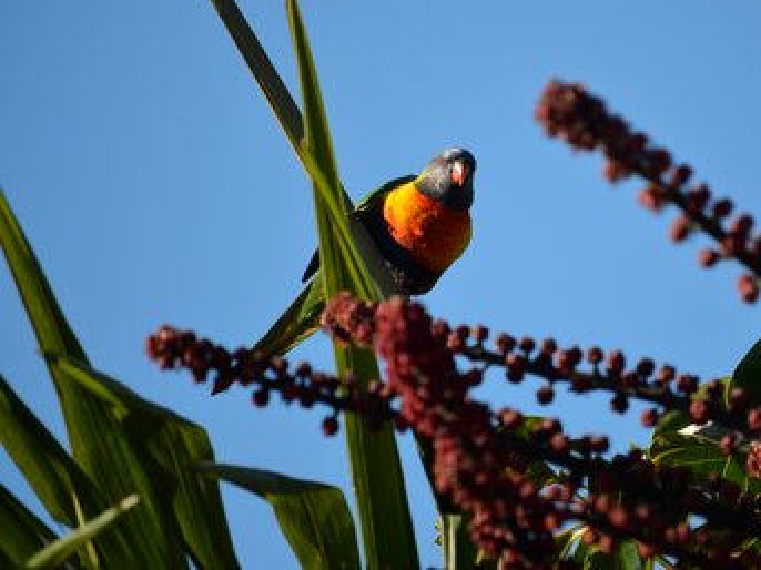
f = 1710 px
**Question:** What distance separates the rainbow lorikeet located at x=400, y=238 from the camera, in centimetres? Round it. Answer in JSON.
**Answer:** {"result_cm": 118}

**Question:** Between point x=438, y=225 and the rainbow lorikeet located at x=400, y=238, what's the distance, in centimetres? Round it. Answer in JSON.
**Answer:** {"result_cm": 3}

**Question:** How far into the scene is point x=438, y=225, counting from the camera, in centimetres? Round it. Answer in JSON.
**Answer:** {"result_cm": 117}

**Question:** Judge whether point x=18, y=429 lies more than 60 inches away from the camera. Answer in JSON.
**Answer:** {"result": false}

